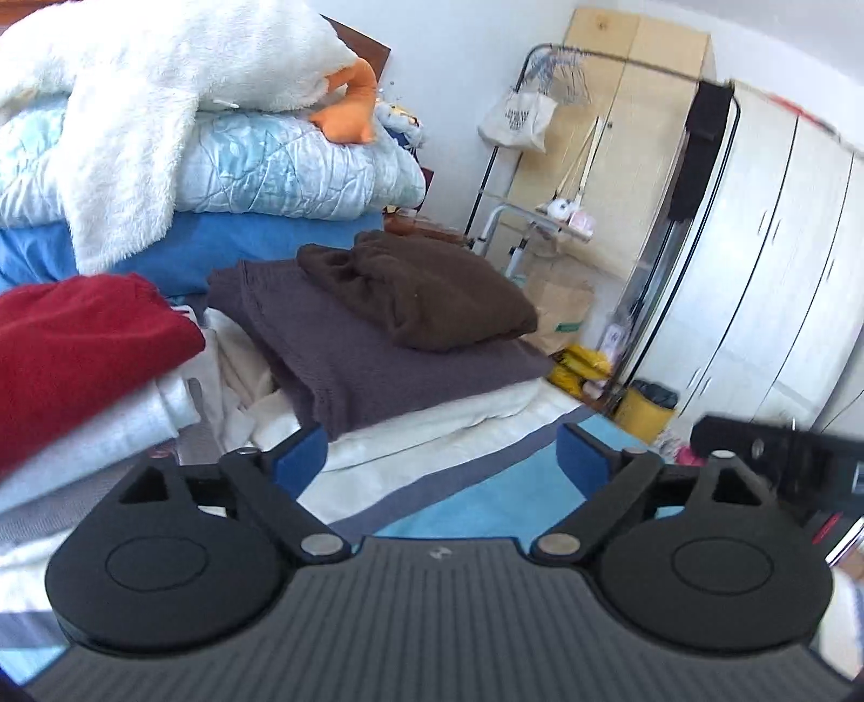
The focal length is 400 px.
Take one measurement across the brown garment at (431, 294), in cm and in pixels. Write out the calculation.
True size: about 22.9 cm
Opposite edges: (304, 270), (536, 315)
Size in the image = sqrt((536 - 304)^2 + (315 - 270)^2) = 236 px
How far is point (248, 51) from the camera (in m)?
0.34
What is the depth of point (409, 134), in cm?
104.7
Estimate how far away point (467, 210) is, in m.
1.83
